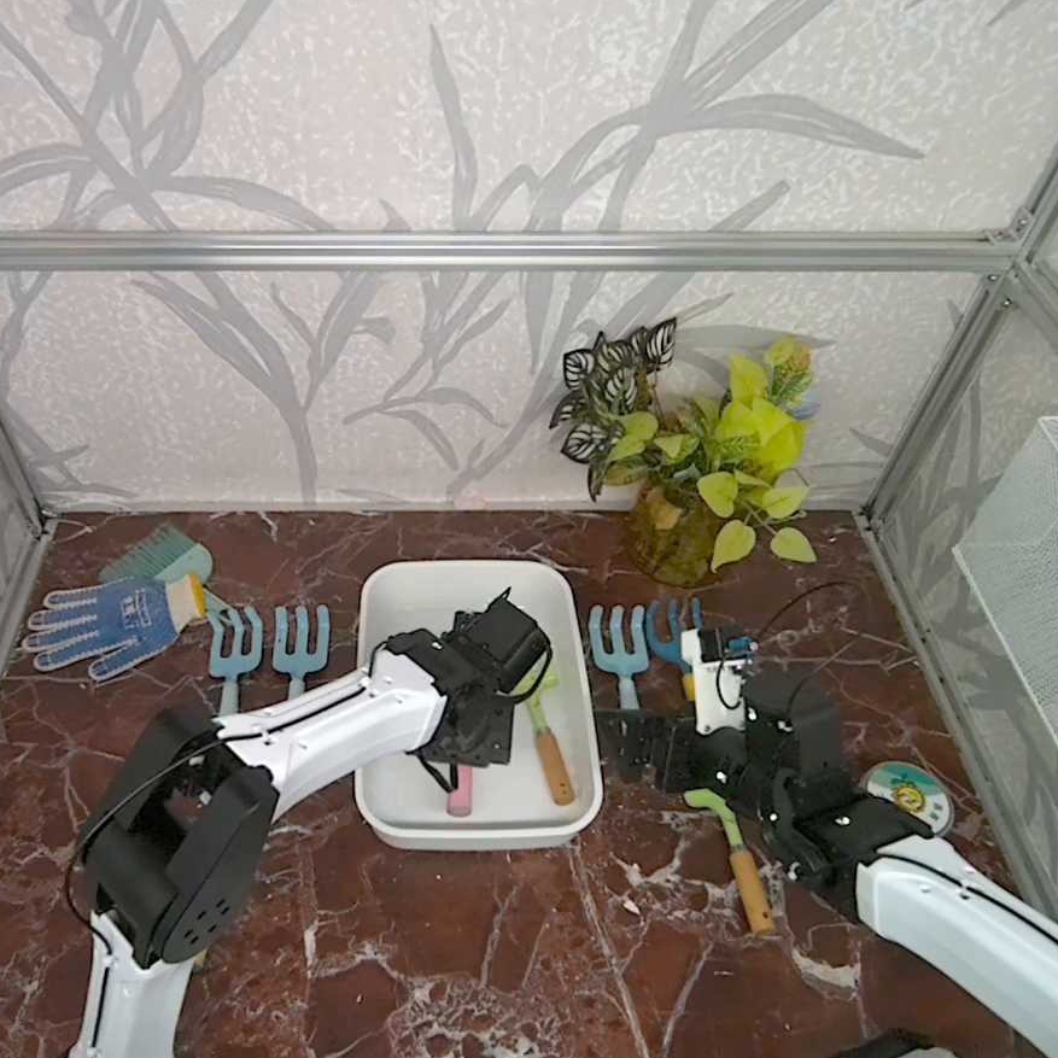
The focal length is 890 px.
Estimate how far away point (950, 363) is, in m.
1.070
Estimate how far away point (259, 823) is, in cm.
49.8
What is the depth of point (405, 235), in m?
0.962
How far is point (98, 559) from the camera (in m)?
1.178
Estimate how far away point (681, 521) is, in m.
1.093
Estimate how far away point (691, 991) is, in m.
0.834
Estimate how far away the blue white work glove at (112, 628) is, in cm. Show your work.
True size ≈ 21.1 cm
Endpoints: (26, 635), (197, 622)
Size in pixels = √((197 − 26)² + (635 − 622)²) = 171 px
Depth = focal length × true size / size in pixels = 890 × 21.1 / 171 = 109.8 cm
